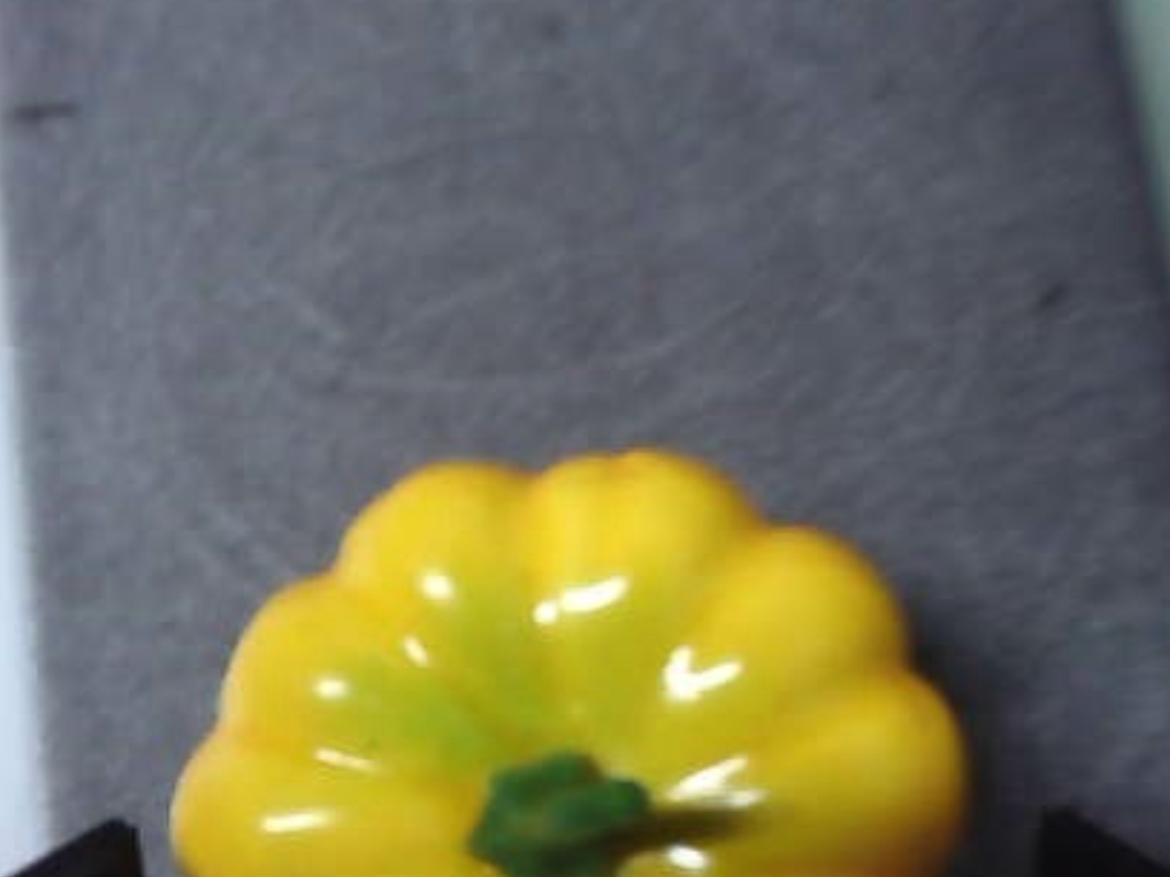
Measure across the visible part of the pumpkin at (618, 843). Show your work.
Physical size ~ 7.2 cm
Edges: (179, 857), (953, 834)
Size in pixels = sqrt((953 - 179)**2 + (857 - 834)**2) = 774 px
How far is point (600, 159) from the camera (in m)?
0.181
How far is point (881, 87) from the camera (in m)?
0.181
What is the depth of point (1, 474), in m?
0.178
